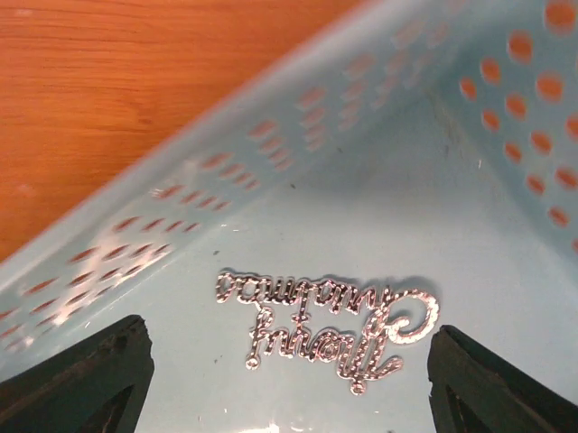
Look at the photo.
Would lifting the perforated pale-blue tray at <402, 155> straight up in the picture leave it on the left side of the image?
no
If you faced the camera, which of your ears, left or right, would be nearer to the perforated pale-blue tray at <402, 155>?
left
